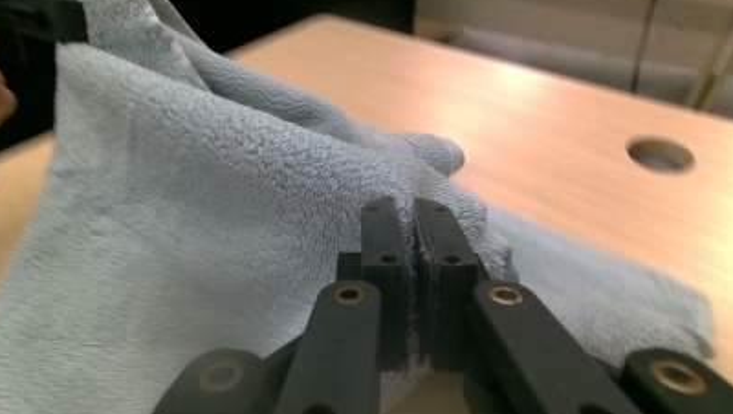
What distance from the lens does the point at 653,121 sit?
0.36 meters

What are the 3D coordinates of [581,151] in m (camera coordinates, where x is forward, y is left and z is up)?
(0.347, -0.189, 0.049)

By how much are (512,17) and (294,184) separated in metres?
1.61

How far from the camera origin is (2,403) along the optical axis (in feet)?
0.61

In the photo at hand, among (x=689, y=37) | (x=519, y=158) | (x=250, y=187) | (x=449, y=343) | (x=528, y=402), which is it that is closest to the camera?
(x=528, y=402)

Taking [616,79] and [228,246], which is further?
[616,79]

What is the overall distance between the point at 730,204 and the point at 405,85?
0.32m

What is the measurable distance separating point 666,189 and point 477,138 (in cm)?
15.4

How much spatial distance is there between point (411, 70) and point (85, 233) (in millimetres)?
392

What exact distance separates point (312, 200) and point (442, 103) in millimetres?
299

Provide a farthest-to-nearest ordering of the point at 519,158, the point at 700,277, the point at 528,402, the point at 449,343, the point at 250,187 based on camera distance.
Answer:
the point at 519,158 → the point at 700,277 → the point at 250,187 → the point at 449,343 → the point at 528,402

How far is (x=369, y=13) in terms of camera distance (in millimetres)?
1139

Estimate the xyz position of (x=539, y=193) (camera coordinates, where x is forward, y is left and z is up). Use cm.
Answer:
(31.7, -13.8, 1.1)

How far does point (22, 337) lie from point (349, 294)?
0.22 m

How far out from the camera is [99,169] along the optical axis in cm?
20.1

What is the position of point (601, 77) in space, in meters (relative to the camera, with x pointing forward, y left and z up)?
(1.416, -0.844, 0.464)

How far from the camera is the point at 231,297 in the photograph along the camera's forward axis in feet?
0.63

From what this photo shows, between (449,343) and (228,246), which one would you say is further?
(228,246)

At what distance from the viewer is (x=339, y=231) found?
0.552ft

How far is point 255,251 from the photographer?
0.19m

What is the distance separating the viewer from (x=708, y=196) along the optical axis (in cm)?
29.3

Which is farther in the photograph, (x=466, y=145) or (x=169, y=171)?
(x=466, y=145)

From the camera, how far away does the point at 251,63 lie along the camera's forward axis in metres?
0.56
